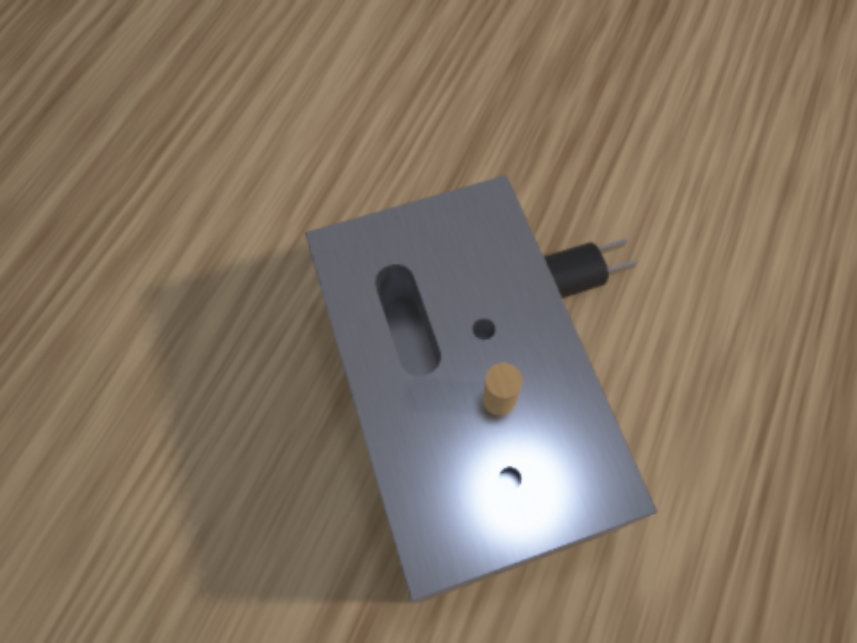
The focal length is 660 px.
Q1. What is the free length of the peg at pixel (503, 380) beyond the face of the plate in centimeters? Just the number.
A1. 2

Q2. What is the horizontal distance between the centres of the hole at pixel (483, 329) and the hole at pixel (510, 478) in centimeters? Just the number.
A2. 6

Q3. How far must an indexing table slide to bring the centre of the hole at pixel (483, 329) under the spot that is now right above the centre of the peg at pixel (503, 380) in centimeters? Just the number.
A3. 3

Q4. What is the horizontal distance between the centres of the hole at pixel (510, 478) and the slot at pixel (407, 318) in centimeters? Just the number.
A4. 7

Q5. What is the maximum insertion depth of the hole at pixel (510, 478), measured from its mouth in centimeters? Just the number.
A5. 1

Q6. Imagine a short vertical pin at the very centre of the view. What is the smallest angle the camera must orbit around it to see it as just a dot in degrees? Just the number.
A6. 23

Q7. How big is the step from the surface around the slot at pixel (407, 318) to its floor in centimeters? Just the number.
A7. 3

